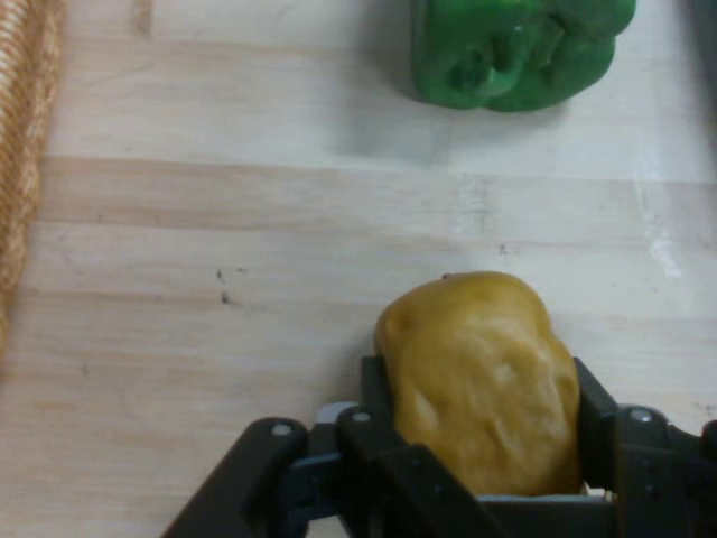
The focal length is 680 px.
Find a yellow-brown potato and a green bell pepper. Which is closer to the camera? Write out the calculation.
Yellow-brown potato: at (481, 381), depth ~ 15.5 cm
Green bell pepper: at (514, 50), depth ~ 21.0 cm
Depths: 15.5 < 21.0
Answer: yellow-brown potato
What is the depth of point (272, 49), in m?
0.25
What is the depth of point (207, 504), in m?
0.10
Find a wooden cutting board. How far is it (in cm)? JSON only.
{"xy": [202, 293], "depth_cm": 22.7}
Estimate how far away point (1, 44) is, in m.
0.16
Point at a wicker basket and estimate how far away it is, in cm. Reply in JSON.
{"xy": [20, 156], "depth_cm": 17.7}
